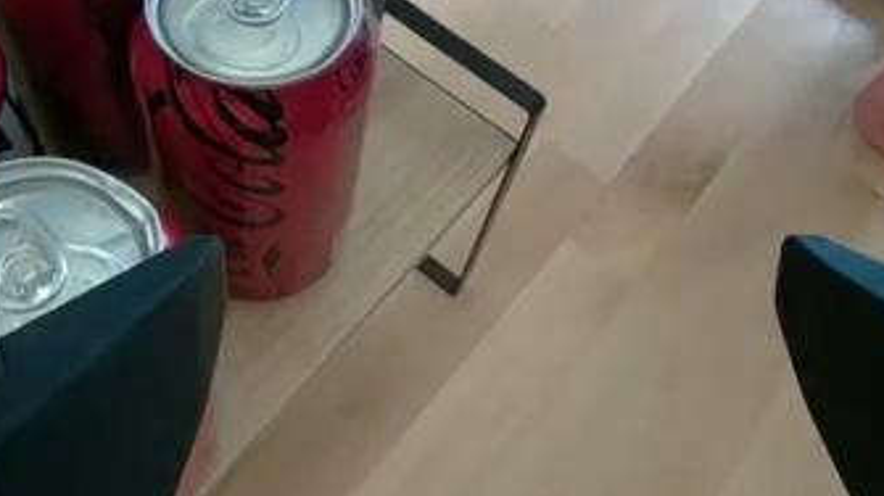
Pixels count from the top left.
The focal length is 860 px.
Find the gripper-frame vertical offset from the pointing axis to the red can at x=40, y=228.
It's 2.6 centimeters down.

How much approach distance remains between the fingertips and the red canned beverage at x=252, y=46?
About 10.8 centimeters along the axis.

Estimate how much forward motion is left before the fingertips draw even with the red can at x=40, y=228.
Roughly 6.2 centimeters.

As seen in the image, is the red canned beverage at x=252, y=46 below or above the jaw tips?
In the image, the red canned beverage at x=252, y=46 is above the jaw tips.

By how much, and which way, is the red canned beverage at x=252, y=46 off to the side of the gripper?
Around 5.0 centimeters left.

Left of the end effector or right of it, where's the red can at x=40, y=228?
My answer: left.

